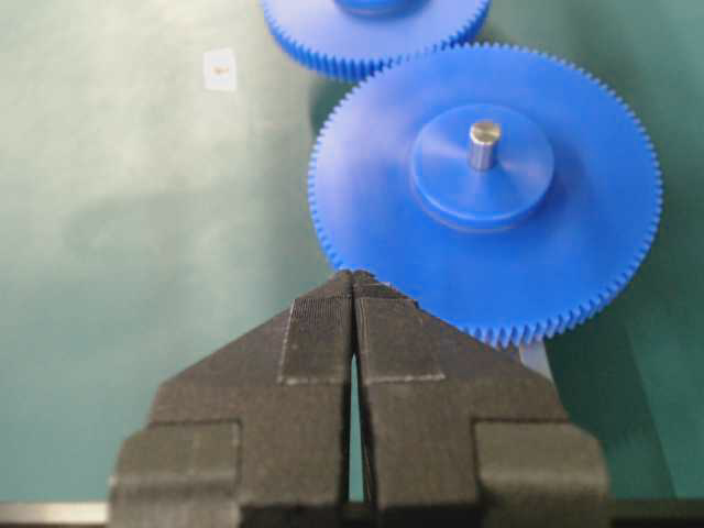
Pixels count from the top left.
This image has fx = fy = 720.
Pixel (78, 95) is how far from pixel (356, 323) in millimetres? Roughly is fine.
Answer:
approximately 335mm
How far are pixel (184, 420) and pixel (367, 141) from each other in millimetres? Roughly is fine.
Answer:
approximately 245mm
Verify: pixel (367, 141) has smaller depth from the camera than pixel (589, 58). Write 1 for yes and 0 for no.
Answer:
1
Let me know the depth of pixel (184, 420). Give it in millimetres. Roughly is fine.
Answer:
approximately 83mm
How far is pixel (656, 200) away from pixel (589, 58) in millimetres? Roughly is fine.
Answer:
approximately 132mm
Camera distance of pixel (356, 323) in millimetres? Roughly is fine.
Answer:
approximately 133mm
